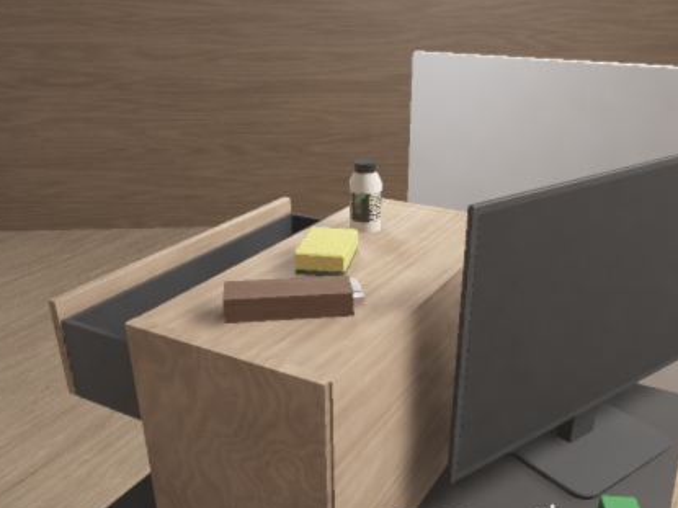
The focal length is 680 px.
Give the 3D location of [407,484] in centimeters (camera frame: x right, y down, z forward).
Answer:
(8.4, 28.3, 81.3)

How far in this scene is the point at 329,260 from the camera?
79.9 centimetres

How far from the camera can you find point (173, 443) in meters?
0.726

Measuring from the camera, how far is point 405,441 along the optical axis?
77.9cm

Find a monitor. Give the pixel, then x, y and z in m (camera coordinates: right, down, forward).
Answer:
[585,312], at (0.317, 0.075, 0.861)

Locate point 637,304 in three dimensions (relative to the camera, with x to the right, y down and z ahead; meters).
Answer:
(0.418, 0.070, 0.934)

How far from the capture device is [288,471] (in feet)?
2.119

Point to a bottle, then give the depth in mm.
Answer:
(365, 198), 931 mm

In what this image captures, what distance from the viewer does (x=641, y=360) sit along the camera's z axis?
995 millimetres

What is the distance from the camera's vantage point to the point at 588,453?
94.8 cm

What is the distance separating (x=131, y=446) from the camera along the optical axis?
7.090 feet

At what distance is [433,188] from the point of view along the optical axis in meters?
1.569
